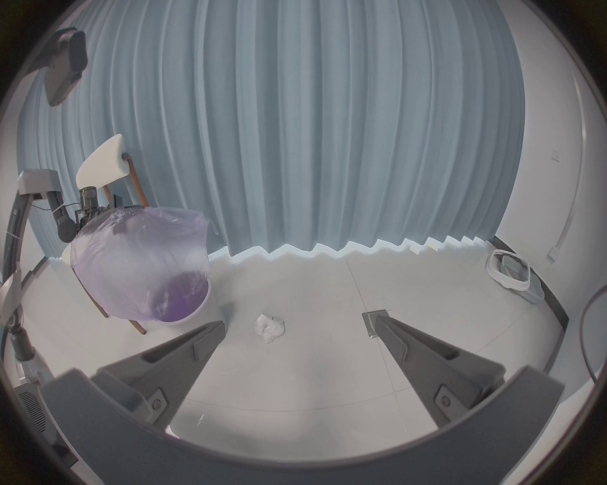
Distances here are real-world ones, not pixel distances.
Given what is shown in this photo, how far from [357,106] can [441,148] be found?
0.475 meters

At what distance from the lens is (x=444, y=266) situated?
0.807 m

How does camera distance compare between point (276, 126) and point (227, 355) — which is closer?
point (227, 355)

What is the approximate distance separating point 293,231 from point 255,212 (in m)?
0.231

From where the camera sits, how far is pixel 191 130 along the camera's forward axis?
565mm

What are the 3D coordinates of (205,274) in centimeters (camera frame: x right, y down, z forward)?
(-32.4, 10.3, 48.5)

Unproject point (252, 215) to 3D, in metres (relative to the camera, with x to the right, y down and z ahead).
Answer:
(-0.274, -0.150, 0.849)

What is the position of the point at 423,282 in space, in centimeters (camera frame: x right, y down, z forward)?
(63.2, 20.7, 72.9)

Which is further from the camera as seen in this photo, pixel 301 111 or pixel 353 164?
pixel 353 164

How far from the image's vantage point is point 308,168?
2.187ft

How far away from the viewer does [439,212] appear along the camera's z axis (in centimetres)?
77.1

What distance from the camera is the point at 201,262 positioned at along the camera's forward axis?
0.475 m

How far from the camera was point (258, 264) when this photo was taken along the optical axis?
0.886m

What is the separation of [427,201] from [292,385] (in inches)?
41.10

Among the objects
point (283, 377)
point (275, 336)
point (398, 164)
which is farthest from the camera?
point (398, 164)

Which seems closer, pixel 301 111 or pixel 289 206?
pixel 301 111

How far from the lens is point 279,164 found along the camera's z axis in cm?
71.9

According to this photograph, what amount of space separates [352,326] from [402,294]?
0.313 m

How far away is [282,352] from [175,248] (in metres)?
0.490

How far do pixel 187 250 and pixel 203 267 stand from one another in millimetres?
75

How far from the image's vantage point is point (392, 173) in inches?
27.68

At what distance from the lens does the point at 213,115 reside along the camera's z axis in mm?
513

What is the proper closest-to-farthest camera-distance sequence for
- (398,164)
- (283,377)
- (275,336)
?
(283,377)
(275,336)
(398,164)
